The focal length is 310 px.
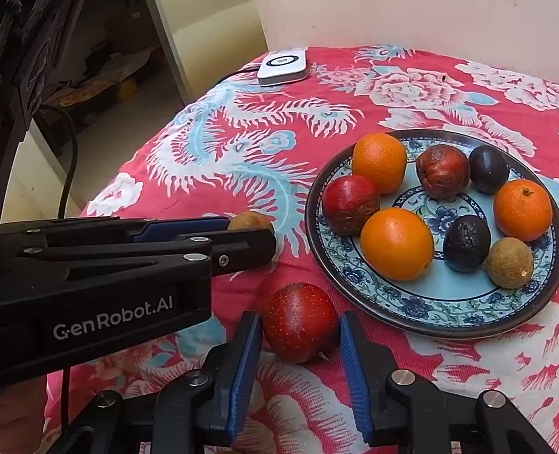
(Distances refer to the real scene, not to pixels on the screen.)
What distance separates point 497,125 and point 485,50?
0.18 m

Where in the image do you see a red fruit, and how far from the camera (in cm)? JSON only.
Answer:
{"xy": [300, 321], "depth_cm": 11.0}

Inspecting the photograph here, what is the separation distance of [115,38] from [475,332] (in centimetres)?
363.5

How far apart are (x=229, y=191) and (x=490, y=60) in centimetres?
38.1

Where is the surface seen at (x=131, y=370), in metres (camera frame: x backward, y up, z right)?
(-0.137, -0.074, -0.080)

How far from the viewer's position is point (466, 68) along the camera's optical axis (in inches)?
11.78

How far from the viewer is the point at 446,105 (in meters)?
0.24

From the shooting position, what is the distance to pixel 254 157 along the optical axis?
0.24 meters

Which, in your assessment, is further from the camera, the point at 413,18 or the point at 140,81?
the point at 140,81

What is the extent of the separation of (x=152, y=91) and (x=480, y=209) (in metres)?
2.85

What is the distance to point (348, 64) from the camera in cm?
34.5

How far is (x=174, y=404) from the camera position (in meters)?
0.07

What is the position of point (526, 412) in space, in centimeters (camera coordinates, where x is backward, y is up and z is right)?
(-7.7, -7.6, 10.0)

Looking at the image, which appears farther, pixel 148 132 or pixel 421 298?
pixel 148 132

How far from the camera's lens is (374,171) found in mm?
158

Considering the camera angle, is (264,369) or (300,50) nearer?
(264,369)

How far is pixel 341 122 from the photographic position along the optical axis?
0.807 ft

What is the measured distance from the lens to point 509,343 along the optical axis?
99 millimetres
